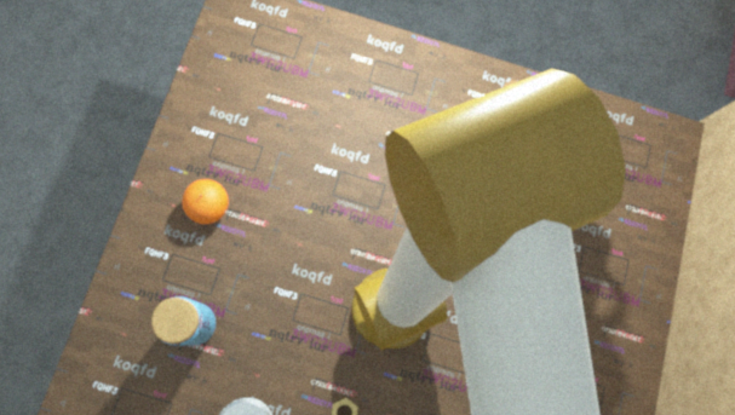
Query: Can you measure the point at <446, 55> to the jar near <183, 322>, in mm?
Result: 647 millimetres
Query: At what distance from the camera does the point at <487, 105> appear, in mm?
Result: 319 millimetres
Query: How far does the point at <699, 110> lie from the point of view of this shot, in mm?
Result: 1958 millimetres
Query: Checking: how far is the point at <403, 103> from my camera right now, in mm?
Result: 1010 millimetres
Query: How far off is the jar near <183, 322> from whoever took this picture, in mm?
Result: 749 millimetres
